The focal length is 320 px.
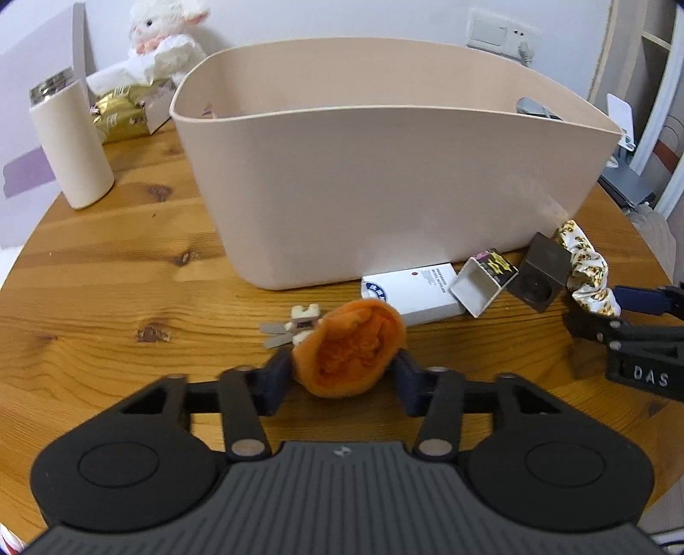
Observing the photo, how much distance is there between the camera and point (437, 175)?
0.134 metres

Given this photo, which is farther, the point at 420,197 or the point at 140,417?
the point at 420,197

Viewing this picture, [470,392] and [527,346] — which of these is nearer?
[470,392]

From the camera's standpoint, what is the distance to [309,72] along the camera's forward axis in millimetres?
255

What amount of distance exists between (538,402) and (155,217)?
0.294 m

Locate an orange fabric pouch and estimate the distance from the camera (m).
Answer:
[349, 350], 0.137 m

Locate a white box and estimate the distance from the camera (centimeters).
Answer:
[409, 289], 18.2 centimeters

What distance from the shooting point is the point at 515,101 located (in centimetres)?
25.7

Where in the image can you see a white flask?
(70, 141)

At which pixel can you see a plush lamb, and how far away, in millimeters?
(162, 33), 338 millimeters

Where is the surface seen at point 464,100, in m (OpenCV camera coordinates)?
(0.138, -0.202, 0.303)

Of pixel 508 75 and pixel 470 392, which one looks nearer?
pixel 470 392

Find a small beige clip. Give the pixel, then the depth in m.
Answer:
(300, 324), 0.166 m

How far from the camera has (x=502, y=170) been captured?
0.453ft

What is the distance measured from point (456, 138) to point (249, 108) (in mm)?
222

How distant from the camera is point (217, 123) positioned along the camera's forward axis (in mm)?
96

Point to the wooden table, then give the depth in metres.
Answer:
[107, 273], 0.203 metres

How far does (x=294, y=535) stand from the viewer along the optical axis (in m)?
0.037

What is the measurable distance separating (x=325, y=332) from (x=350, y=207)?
5.6cm

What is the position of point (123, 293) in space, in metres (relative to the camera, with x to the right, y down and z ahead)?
(-0.159, 0.011, 0.192)

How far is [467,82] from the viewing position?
0.937 ft

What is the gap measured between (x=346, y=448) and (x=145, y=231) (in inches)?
9.98

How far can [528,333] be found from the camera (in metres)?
0.179
